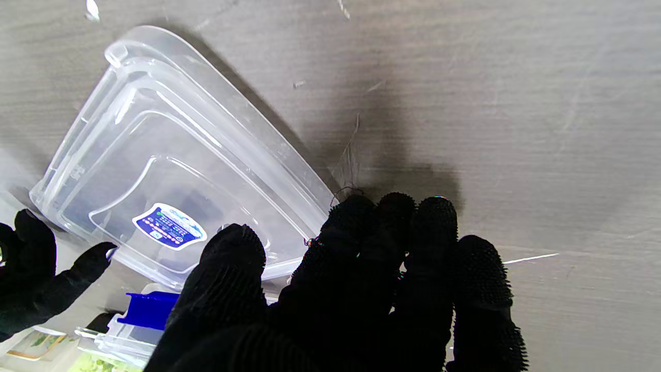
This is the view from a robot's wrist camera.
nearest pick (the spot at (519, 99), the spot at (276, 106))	spot at (519, 99)
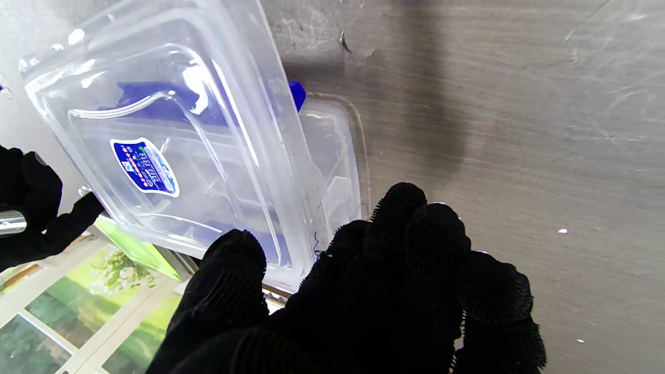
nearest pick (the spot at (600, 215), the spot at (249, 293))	spot at (249, 293)
